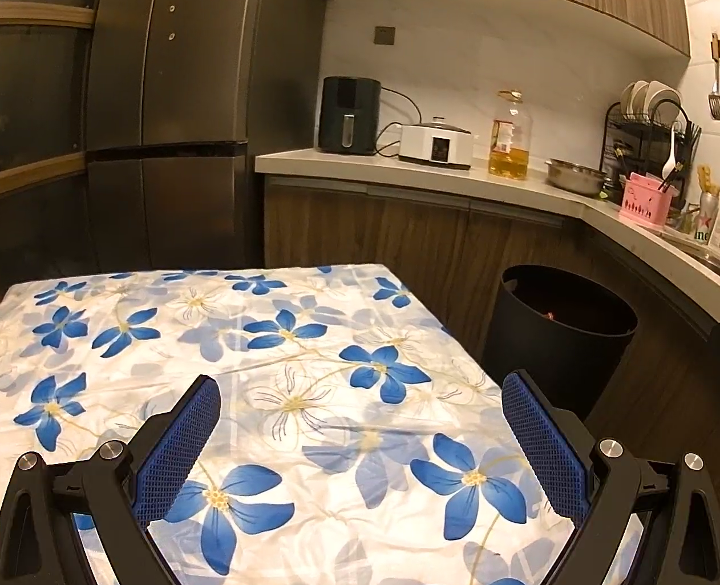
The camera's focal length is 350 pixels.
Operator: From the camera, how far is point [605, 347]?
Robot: 33.6 cm.
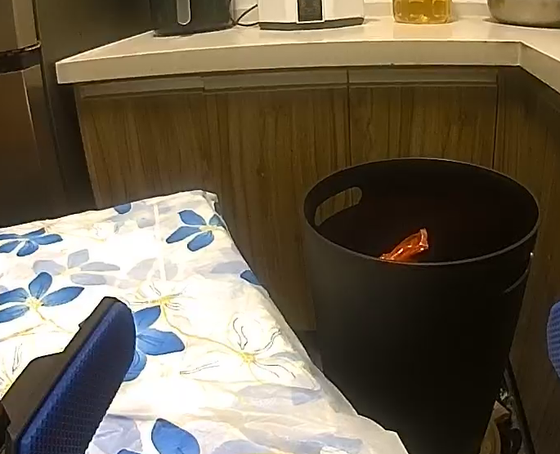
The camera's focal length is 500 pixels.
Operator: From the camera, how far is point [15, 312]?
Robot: 44.7 cm.
